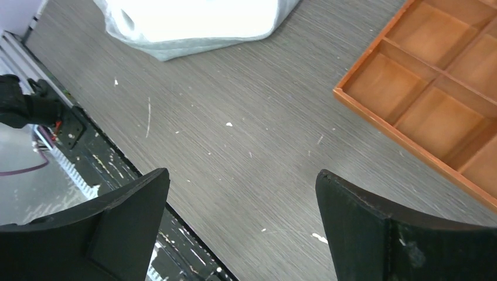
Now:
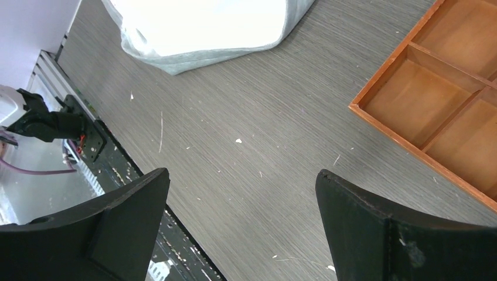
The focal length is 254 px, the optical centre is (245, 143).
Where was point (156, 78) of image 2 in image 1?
[143, 64]
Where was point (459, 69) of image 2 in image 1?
[421, 61]
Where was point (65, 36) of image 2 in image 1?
[34, 18]
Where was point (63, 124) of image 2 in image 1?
[37, 110]
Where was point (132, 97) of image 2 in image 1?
[116, 83]
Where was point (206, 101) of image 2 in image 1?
[197, 87]
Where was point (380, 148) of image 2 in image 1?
[357, 129]
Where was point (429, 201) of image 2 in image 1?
[396, 171]
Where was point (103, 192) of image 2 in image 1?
[82, 180]
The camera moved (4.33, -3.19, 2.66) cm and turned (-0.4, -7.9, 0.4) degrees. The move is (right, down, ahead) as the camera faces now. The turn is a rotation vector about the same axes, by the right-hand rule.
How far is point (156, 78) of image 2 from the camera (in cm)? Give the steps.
In image 1: (143, 64)
Lens distortion: small
Without the rotation = (143, 64) rotated by (0.4, 7.9, -0.4) degrees = (181, 66)
Shift in x = 181 - 156 = 25 px
Pixels from centre = 181 - 245 = -64 px
Depth = (focal length * move right - pixels from centre * move ahead) / shift = (254 * 4.33 - (-64) * 2.66) / 25 = (1099.82 - (-170.24)) / 25 = 1270.06 / 25 = 50.8 cm
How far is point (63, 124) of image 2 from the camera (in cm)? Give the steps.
In image 1: (37, 110)
Lens distortion: small
Without the rotation = (37, 110) rotated by (0.4, 7.9, -0.4) degrees = (90, 113)
Shift in x = 90 - 63 = 27 px
Pixels from centre = 90 - 245 = -155 px
Depth = (focal length * move right - pixels from centre * move ahead) / shift = (254 * 4.33 - (-155) * 2.66) / 27 = (1099.82 - (-412.3)) / 27 = 1512.12 / 27 = 56.0 cm
